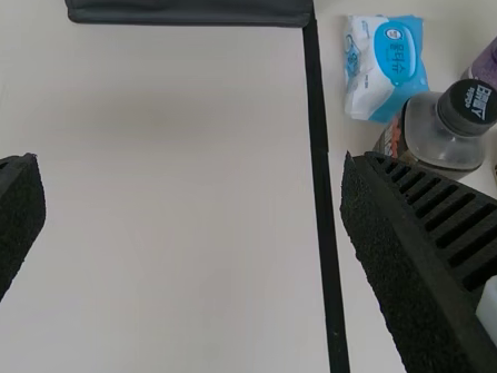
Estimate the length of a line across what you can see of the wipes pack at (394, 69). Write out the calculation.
Actual span ≈ 8.3 cm
Opposite edges: (346, 69), (424, 69)
Apparent span = 424 − 346 = 78 px
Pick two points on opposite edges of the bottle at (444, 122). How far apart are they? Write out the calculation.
Actual span ≈ 6.5 cm
Opposite edges: (403, 106), (482, 137)
Apparent span = √((482 − 403)² + (137 − 106)²) = 85 px
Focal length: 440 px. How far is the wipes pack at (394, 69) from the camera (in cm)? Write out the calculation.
Depth = focal length × actual span / apparent span = 440 × 8.3 / 78 = 46.8 cm
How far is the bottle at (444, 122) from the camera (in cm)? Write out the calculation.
Depth = focal length × actual span / apparent span = 440 × 6.5 / 85 = 33.6 cm
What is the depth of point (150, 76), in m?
0.513
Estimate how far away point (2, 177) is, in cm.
9.6
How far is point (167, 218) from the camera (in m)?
0.441
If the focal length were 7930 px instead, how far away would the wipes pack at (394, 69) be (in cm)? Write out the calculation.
Depth = focal length × actual span / apparent span = 7930 × 8.3 / 78 = 843.8 cm
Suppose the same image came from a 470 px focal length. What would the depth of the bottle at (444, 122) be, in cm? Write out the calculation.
Depth = focal length × actual span / apparent span = 470 × 6.5 / 85 = 35.9 cm
